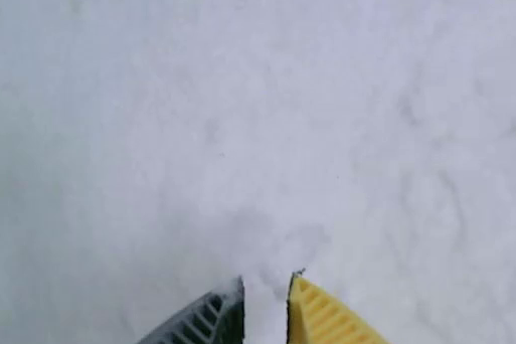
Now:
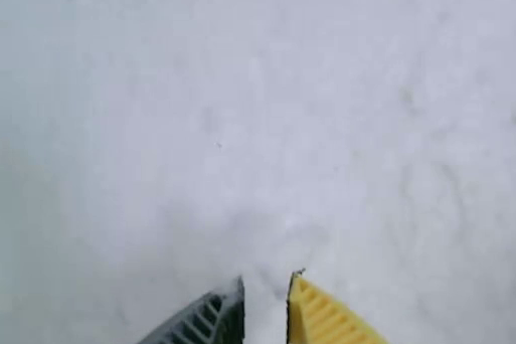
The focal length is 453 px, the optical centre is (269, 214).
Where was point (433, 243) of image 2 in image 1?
[432, 249]
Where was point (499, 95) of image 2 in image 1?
[496, 106]
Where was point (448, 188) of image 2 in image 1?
[446, 196]
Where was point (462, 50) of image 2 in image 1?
[460, 63]
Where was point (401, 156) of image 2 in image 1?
[401, 165]
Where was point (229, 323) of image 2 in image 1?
on the gripper
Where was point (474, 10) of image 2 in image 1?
[472, 24]
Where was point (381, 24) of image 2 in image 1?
[382, 38]
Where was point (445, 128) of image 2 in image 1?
[443, 138]
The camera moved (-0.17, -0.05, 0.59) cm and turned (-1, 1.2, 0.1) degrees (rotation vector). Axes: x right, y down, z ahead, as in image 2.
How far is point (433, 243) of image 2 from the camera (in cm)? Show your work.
In image 1: (432, 249)
Lens distortion: small
Without the rotation = (432, 249) rotated by (1, -1.2, -0.1) degrees = (421, 241)
Shift in x = 421 − 433 = -12 px
Pixels from centre = 421 − 269 = 152 px
Depth = (focal length × move right − pixels from centre × move ahead) / shift = (453 × (-0.17) − 152 × 0.59) / (-12) = (-77.01 − 89.68) / (-12) = -166.69 / (-12) = 13.9 cm
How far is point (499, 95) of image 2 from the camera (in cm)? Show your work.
In image 1: (496, 106)
Lens distortion: small
Without the rotation = (496, 106) rotated by (1, -1.2, -0.1) degrees = (485, 98)
Shift in x = 485 − 499 = -14 px
Pixels from centre = 485 − 269 = 216 px
Depth = (focal length × move right − pixels from centre × move ahead) / shift = (453 × (-0.17) − 216 × 0.59) / (-14) = (-77.01 − 127.44) / (-14) = -204.45 / (-14) = 14.6 cm
